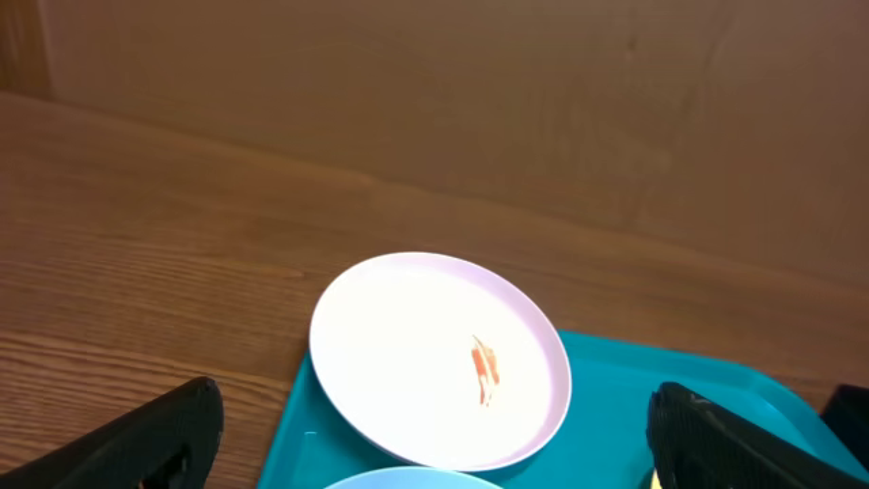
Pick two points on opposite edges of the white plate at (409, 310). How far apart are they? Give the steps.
True size: about 18.0 cm
Opposite edges: (310, 339), (570, 383)
Size in the image = sqrt((570 - 310)^2 + (383 - 339)^2) = 264 px
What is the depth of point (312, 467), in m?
0.24
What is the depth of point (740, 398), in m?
0.38
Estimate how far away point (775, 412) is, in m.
0.37
